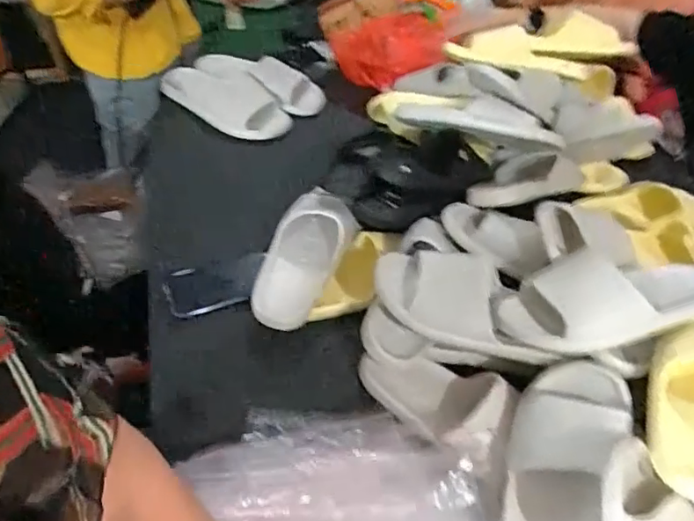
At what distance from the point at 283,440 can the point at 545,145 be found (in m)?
0.609

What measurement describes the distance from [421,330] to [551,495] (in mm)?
223

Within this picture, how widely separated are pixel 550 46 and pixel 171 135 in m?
0.754

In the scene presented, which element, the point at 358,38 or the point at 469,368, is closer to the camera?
the point at 469,368

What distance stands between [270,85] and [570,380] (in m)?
0.807

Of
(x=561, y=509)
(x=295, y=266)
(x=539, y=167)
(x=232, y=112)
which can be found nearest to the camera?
(x=561, y=509)

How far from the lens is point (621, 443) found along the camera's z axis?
571 mm

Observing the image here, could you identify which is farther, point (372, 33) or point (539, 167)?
point (372, 33)

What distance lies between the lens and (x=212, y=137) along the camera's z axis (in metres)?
1.160

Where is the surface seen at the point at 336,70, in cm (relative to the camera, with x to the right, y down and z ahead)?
(-2.4, -40.9, 120.1)

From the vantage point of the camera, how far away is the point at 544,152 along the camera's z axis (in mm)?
920

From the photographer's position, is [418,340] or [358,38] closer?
[418,340]

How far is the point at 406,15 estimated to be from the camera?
4.096 ft

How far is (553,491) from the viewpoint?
0.591 metres

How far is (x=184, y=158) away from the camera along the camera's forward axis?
47.70 inches

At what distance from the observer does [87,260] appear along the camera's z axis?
110.4 centimetres

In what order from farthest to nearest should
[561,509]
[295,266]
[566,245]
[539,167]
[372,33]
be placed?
[372,33], [539,167], [295,266], [566,245], [561,509]

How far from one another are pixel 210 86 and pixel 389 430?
2.581ft

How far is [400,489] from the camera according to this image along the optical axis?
0.593 meters

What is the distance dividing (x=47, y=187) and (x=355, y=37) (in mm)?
703

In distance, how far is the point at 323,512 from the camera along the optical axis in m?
0.580

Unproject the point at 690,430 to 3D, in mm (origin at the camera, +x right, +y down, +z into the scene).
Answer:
(350, 174, 599)

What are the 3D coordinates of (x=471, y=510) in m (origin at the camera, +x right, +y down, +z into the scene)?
(0.122, 0.248, 0.563)
